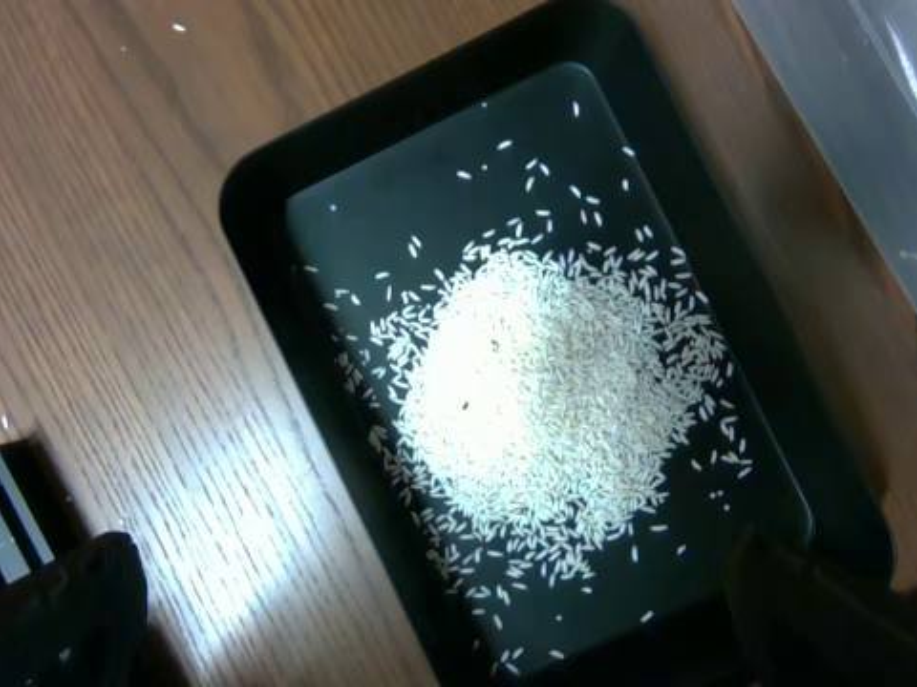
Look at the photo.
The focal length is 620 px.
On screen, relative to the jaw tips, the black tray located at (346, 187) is higher.
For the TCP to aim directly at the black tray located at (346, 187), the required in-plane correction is 3.9 centimeters to the left and 1.1 centimeters up.
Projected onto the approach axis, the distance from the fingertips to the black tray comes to 21.9 centimeters.
